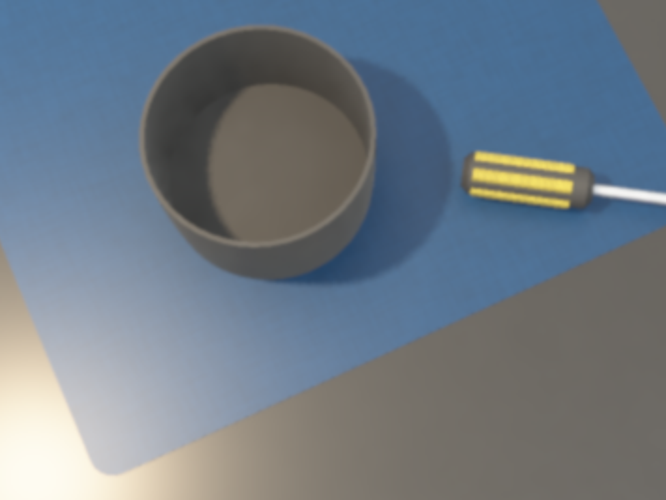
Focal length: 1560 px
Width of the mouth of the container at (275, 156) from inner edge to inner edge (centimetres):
9
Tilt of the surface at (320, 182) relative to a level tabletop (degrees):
0
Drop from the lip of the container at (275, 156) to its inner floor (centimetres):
6
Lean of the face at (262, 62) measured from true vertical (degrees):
3
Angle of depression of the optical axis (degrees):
73
